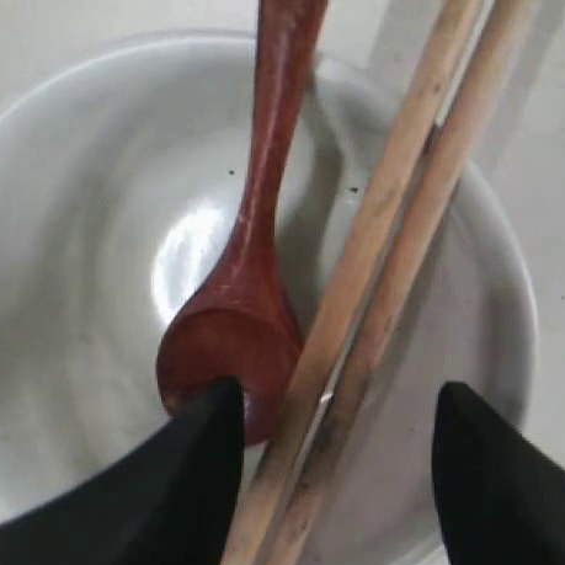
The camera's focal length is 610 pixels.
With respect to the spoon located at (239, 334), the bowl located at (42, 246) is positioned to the left in the frame.
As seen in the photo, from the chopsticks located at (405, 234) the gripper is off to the left.
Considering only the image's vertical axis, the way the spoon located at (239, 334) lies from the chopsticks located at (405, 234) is down.
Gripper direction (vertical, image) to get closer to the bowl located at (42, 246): up.
